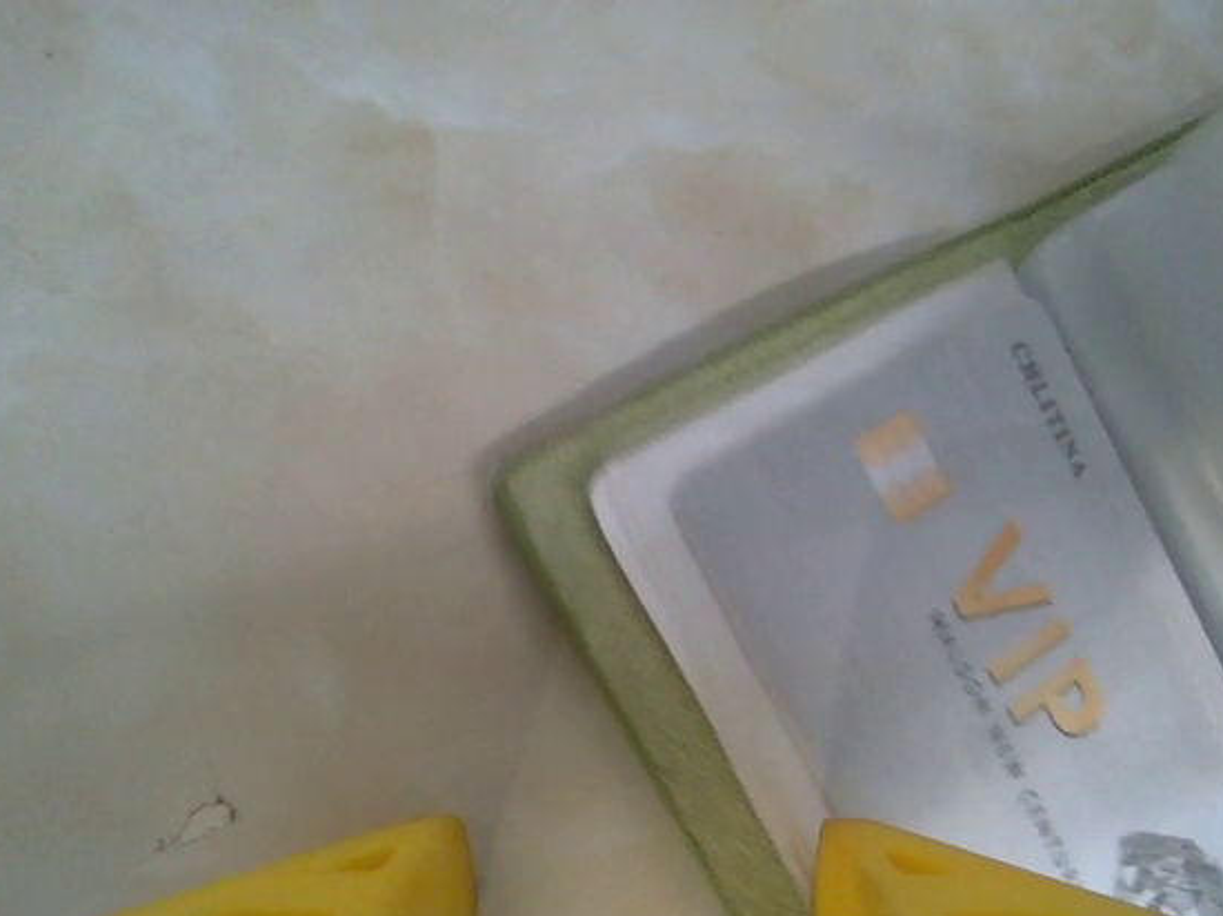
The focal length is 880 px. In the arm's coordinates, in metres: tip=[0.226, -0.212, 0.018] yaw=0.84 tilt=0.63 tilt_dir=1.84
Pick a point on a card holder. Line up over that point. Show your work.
Card holder: at (605, 599)
Where the gripper would land: (618, 843)
Error right in the picture ≈ -0.003 m
Error up in the picture ≈ 0.028 m
Picture right, in the arm's axes = (cos(yaw), sin(yaw)) = (cos(0.84), sin(0.84)) = (0.667, 0.745)
Picture up, in the arm's axes = (-sin(yaw), cos(yaw)) = (-0.745, 0.667)
Move = error right · picture right + error up · picture up = -0.003 · (0.667, 0.745) + 0.028 · (-0.745, 0.667) = (-0.023, 0.016) m
Goal = tip + move = (0.226, -0.212) + (-0.023, 0.016) = (0.203, -0.196) m
Distance to move = √((-0.023)² + 0.016²) = 0.028 m
Already lined up (within 0.02 m)? 0.028 ≥ 0.02, so no
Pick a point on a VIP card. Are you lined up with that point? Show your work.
VIP card: at (1001, 668)
Where the gripper would land: (618, 843)
Error right in the picture ≈ 0.045 m
Error up in the picture ≈ 0.020 m
Picture right, in the arm's axes = (cos(yaw), sin(yaw)) = (cos(0.84), sin(0.84)) = (0.667, 0.745)
Picture up, in the arm's axes = (-sin(yaw), cos(yaw)) = (-0.745, 0.667)
Move = error right · picture right + error up · picture up = 0.045 · (0.667, 0.745) + 0.020 · (-0.745, 0.667) = (0.015, 0.047) m
Goal = tip + move = (0.226, -0.212) + (0.015, 0.047) = (0.241, -0.165) m
Distance to move = √(0.015² + 0.047²) = 0.049 m
Lined up (within 0.02 m)? 0.049 ≥ 0.02, so no
